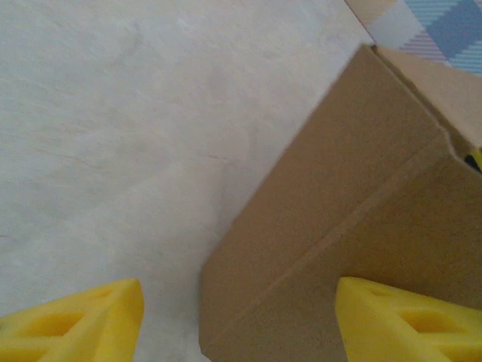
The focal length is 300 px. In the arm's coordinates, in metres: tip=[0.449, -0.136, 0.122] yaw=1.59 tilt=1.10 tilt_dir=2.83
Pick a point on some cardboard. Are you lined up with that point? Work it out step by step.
Cardboard: at (372, 196)
Going straight down, the gripper lands at: (140, 323)
Error right in the picture ≈ 0.012 m
Error up in the picture ≈ 0.018 m
Picture right, in the arm's axes = (cos(yaw), sin(yaw)) = (cos(1.59), sin(1.59)) = (-0.019, 1.000)
Picture up, in the arm's axes = (-sin(yaw), cos(yaw)) = (-1.000, -0.019)
Move = error right * picture right + error up * picture up = 0.012 * (-0.019, 1.000) + 0.018 * (-1.000, -0.019) = (-0.018, 0.012) m
New position = tip + move = (0.449, -0.136) + (-0.018, 0.012) = (0.431, -0.124) m
Length of the move = sqrt((-0.018)^2 + 0.012^2) = 0.022 m
Lined up (within 0.02 m)? 0.022 >= 0.02, so no
